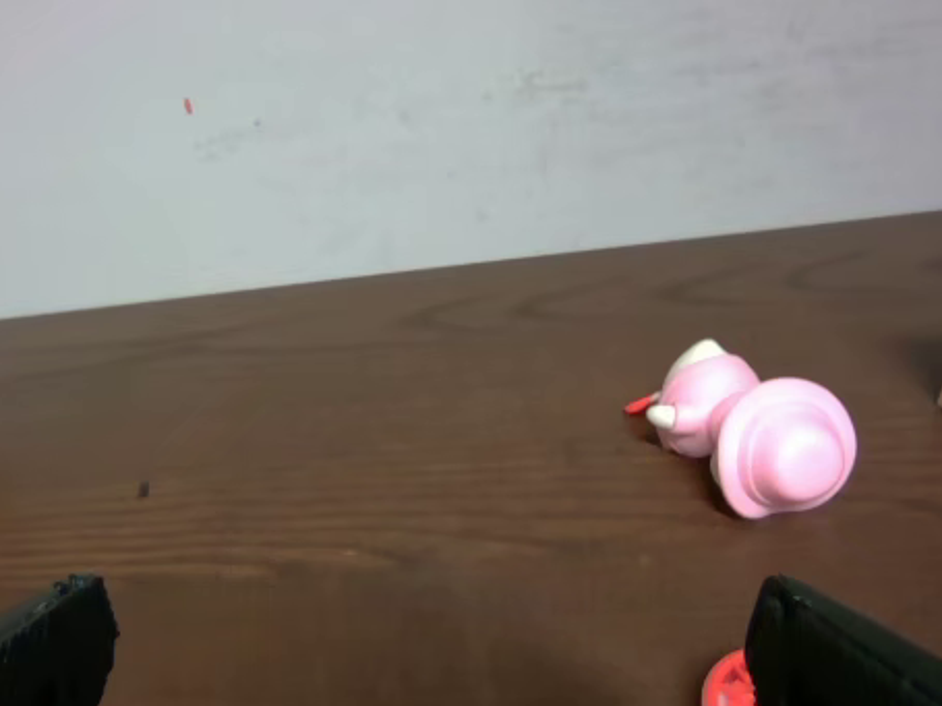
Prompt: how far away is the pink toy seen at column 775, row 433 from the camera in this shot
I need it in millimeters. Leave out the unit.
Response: 293

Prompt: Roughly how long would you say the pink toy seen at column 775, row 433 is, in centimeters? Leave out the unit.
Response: 9.5

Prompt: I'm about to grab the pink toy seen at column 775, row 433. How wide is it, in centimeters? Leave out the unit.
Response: 5.6

